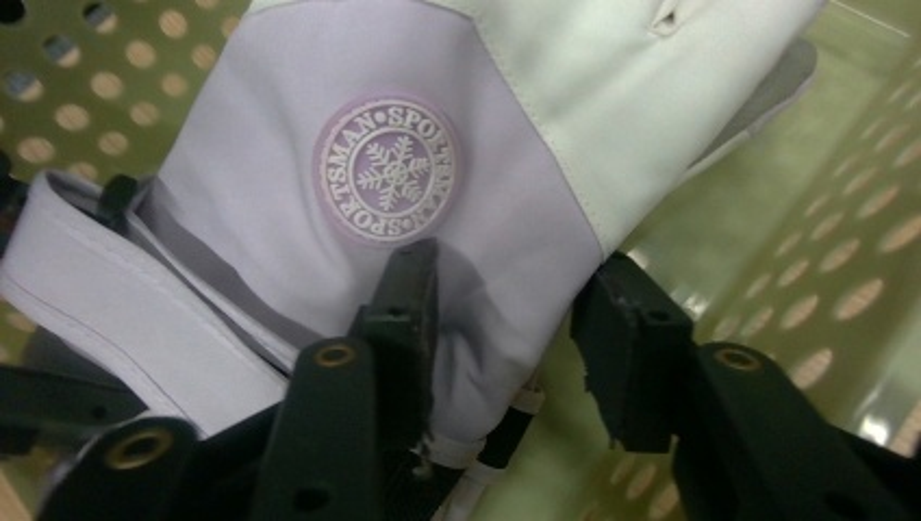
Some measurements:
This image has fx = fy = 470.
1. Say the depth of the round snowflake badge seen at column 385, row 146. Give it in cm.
8.5 centimeters
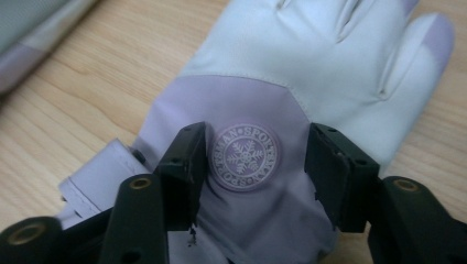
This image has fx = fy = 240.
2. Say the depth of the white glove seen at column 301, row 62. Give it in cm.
9.9 centimeters
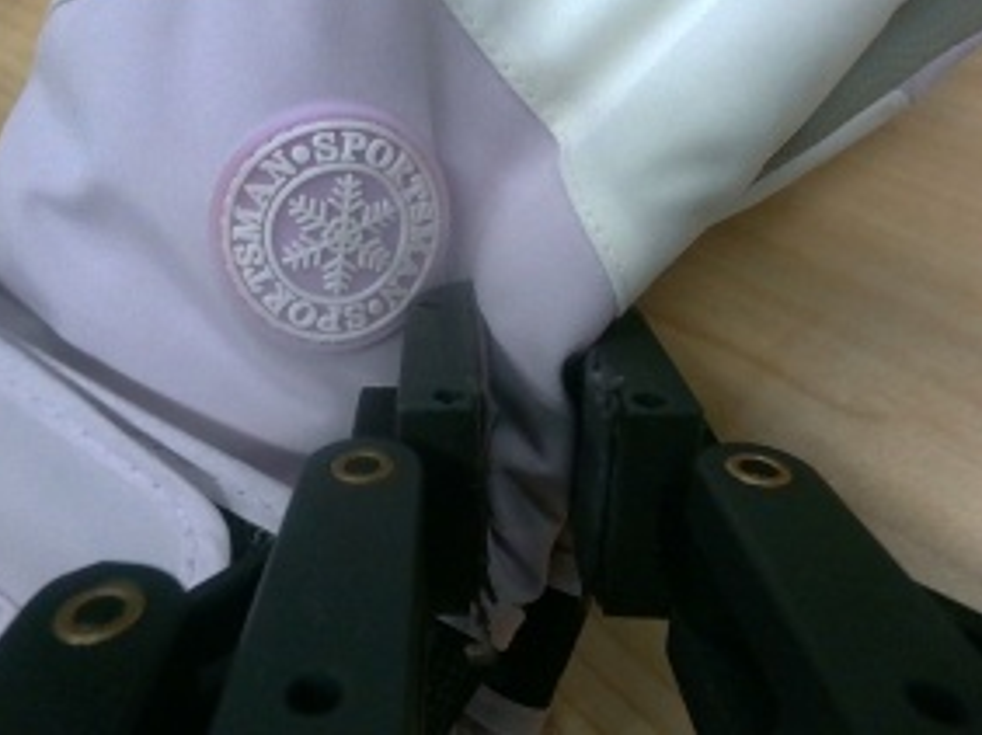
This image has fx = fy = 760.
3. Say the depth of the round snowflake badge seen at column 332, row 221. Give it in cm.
9.1 centimeters
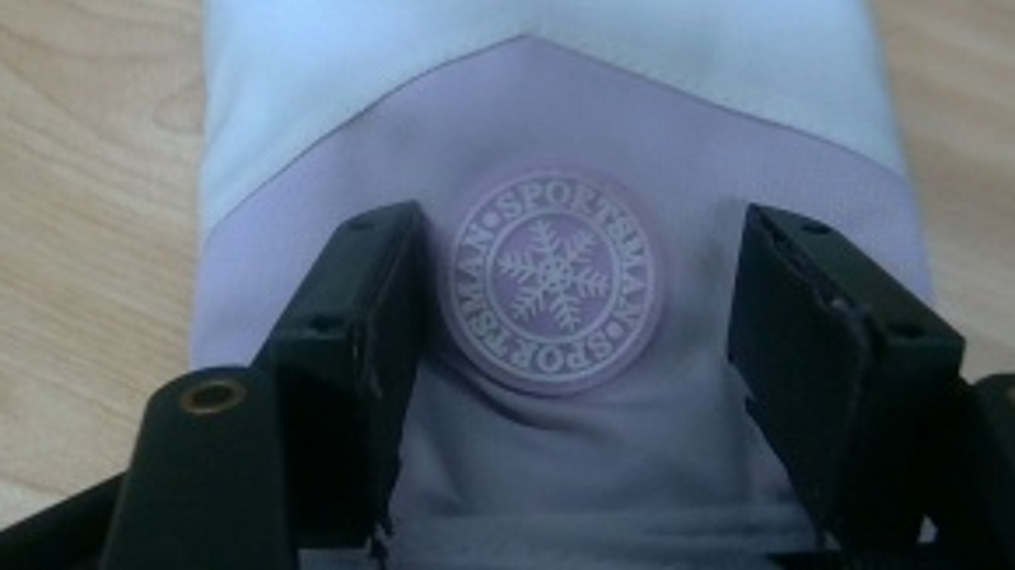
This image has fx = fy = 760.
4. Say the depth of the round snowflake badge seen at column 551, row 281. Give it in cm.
10.6 centimeters
